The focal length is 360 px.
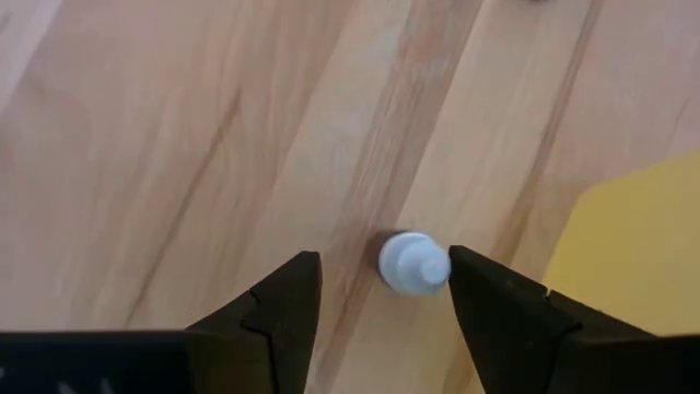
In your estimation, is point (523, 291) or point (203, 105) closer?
point (523, 291)

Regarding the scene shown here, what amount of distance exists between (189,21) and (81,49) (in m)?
0.04

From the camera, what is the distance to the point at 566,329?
5.8 cm

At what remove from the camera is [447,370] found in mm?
123

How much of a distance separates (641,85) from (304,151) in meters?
0.14

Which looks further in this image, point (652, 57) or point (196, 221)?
point (652, 57)

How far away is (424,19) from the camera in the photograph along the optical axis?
0.13 metres

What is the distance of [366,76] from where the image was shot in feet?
0.42

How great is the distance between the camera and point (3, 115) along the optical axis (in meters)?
0.11

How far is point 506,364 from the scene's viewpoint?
73 mm

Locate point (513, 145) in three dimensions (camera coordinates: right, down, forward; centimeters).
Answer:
(6.1, -2.0, 13.3)

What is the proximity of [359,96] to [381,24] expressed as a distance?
0.096 feet

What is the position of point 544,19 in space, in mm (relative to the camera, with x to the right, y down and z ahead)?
(76, -71, 138)

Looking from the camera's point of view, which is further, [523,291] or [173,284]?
[173,284]

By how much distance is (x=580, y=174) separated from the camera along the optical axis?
135 millimetres

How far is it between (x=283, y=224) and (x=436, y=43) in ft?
0.29

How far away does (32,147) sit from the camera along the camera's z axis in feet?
0.38

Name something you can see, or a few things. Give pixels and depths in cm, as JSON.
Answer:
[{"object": "cap", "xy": [413, 264], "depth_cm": 8.6}]
